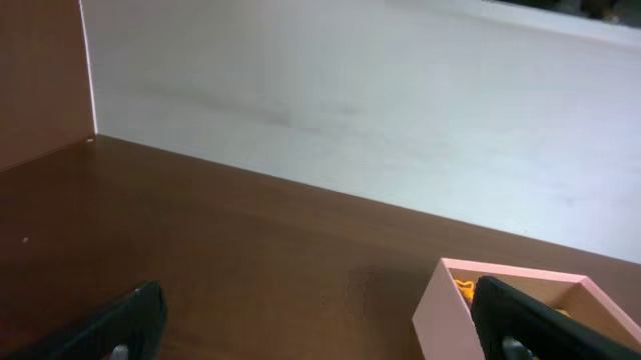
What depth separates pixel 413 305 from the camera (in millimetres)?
433

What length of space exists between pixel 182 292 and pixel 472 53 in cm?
55.9

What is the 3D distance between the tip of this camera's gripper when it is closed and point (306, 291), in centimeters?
34.6

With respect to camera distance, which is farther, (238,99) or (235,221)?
(238,99)

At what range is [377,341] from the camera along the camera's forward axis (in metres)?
0.374

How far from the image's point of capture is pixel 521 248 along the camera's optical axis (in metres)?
0.614

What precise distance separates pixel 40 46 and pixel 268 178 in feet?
1.470

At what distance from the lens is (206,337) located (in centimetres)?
33.9

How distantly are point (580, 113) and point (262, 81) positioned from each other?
55.7cm

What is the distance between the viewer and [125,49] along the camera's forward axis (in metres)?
0.622

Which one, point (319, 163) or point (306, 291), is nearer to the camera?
point (306, 291)

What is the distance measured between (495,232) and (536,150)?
6.96 inches

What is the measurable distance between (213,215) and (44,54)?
0.409 meters

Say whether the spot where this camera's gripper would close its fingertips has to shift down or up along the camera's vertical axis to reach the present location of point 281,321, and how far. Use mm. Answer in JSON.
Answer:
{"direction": "down", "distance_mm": 130}

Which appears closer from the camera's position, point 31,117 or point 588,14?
point 588,14

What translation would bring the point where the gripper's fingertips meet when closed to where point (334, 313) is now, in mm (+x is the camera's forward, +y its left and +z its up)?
(304, -16, -130)

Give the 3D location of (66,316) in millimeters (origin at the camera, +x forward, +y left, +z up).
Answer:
(330, 262, -140)

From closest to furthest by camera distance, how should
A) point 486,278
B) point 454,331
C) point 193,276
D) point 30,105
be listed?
point 486,278, point 454,331, point 193,276, point 30,105

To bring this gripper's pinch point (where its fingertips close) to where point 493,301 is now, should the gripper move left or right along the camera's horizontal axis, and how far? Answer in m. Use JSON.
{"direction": "right", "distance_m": 0.046}

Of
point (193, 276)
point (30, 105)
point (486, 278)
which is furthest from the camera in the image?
point (30, 105)

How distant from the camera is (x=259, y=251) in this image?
0.472m

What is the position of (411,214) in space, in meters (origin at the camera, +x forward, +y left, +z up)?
(0.647, -0.178, -0.067)

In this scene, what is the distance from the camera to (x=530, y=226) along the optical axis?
64.7 cm

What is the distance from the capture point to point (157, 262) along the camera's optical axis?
0.418 m

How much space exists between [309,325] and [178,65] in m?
0.527

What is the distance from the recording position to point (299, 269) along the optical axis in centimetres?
45.6

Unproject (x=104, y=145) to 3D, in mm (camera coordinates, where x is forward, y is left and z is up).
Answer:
(666, 449, 73)
